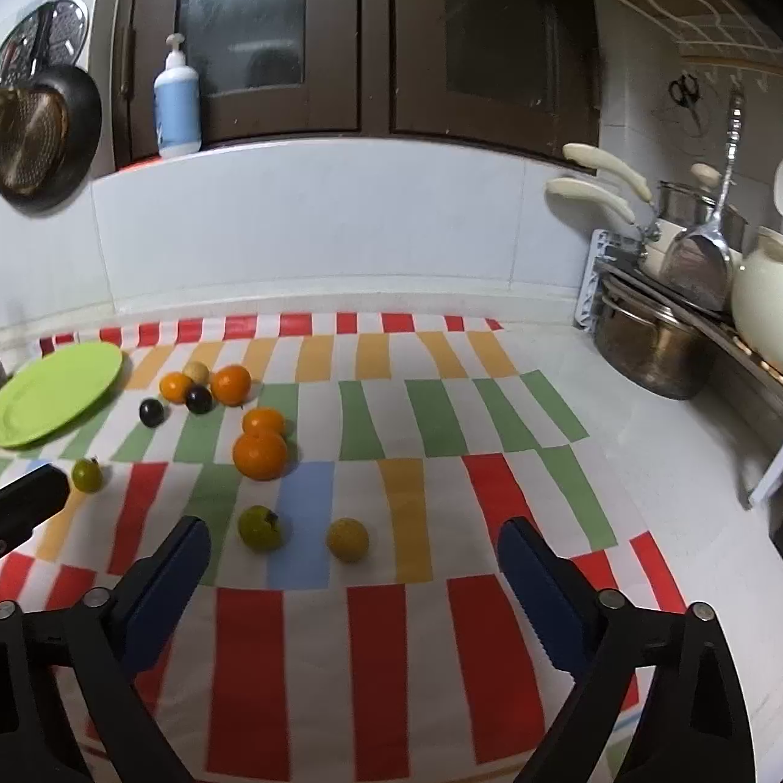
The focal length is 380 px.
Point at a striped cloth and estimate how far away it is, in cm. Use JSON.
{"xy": [396, 630], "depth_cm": 18.1}
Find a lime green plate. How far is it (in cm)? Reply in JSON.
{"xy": [49, 394], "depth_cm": 36.2}
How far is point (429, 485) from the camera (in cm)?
27.1
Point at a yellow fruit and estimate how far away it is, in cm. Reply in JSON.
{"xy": [348, 539], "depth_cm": 21.3}
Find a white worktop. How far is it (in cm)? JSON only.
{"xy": [646, 454], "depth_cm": 28.7}
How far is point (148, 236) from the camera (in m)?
0.407
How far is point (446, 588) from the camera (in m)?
0.202
